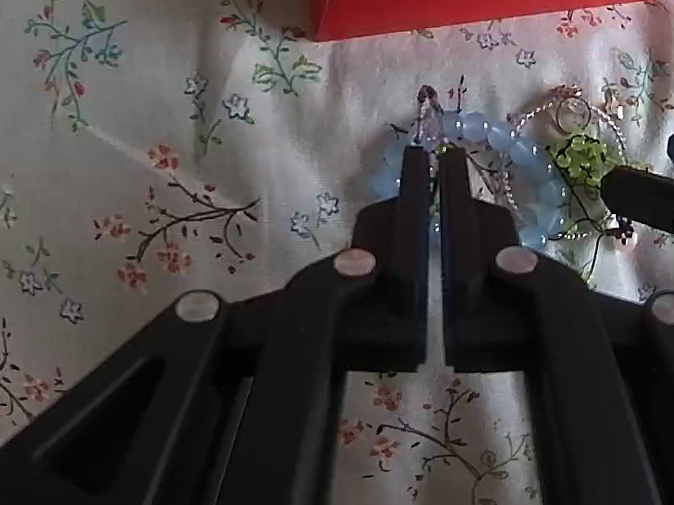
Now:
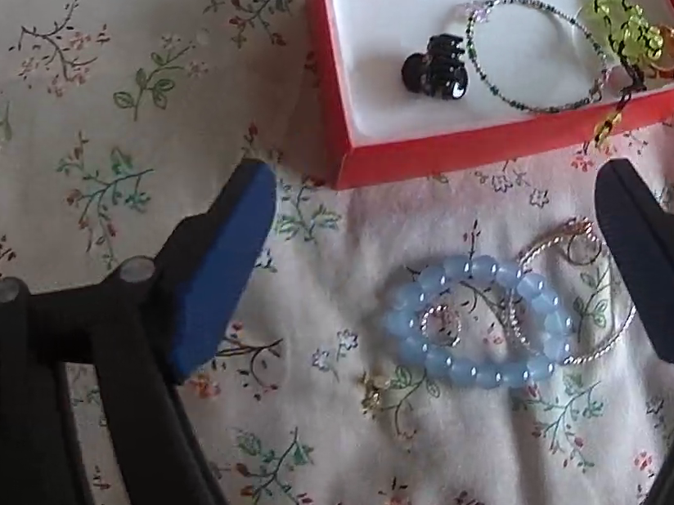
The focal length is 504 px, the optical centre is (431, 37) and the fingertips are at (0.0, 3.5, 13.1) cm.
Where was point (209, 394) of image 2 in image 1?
[179, 266]
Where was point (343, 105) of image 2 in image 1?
out of view
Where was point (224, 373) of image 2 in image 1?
[195, 241]
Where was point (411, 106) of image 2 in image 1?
out of view
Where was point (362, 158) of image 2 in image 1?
out of view
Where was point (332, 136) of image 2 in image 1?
out of view
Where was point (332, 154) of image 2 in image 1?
out of view
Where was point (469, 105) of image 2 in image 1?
out of view
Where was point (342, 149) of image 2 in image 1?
out of view
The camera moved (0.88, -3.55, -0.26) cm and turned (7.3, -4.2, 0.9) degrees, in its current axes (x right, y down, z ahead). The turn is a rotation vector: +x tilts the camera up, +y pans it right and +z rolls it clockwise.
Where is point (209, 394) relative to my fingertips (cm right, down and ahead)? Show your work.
Match in image 1: (179, 266)
Lens distortion: too large to triangulate
Estimated depth ≈ 13.7 cm
Right of the camera ≈ -8.1 cm
Down from the camera ≈ 13.1 cm
From the fingertips = (right, down, depth) − fingertips = (-8.1, 13.1, 13.7) − (0.0, 3.5, 13.1) = (-8.1, 9.6, 0.6) cm
Would closing now pinch that exact spot? no
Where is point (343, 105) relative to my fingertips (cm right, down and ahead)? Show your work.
Match in image 1: out of view, so can't triangulate
Estimated depth ≈ 15.6 cm
Right of the camera = (x − centre x) × depth / focal length = (343 − 431) × 15.6 / 504 = -2.7 cm
Down from the camera = (y − centre y) × depth / focal length = (105 − 37) × 15.6 / 504 = 2.1 cm
From the fingertips = (right, down, depth) − fingertips = (-2.7, 2.1, 15.6) − (0.0, 3.5, 13.1) = (-2.7, -1.4, 2.5) cm
Would closing now pinch that exact spot? no
